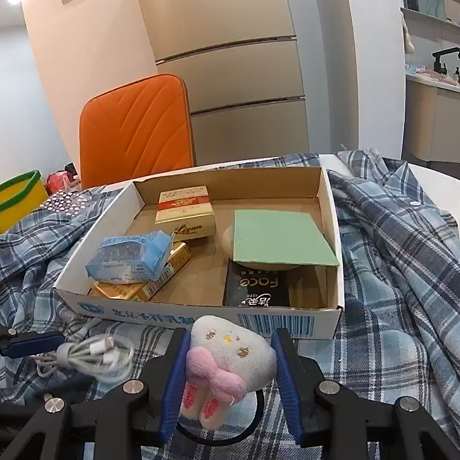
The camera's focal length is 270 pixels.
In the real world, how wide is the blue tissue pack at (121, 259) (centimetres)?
approx. 3.9 centimetres
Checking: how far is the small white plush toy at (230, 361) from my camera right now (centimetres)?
approx. 10.4 centimetres
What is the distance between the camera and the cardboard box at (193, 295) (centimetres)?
approx. 23.2 centimetres
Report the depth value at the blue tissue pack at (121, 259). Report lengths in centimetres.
approx. 21.4 centimetres
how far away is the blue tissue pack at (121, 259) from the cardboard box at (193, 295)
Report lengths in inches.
approx. 2.7 inches
